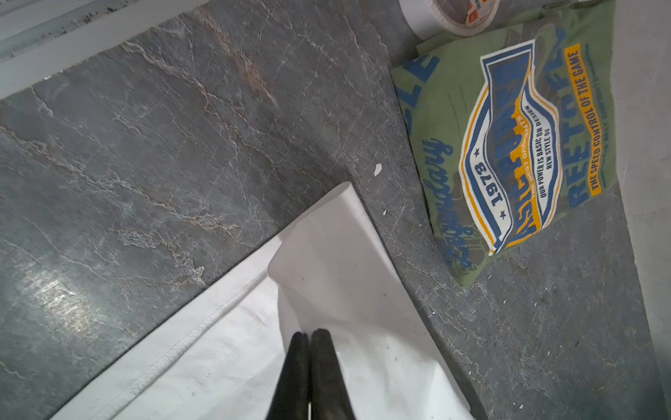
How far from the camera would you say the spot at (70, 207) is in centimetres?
I'd estimate 13.6 centimeters.
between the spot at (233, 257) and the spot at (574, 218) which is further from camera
Looks like the spot at (574, 218).
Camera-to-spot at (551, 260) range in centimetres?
I'd estimate 35.6 centimeters.
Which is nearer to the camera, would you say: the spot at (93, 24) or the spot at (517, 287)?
the spot at (93, 24)
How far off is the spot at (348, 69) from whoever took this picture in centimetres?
Around 20.4 centimeters.
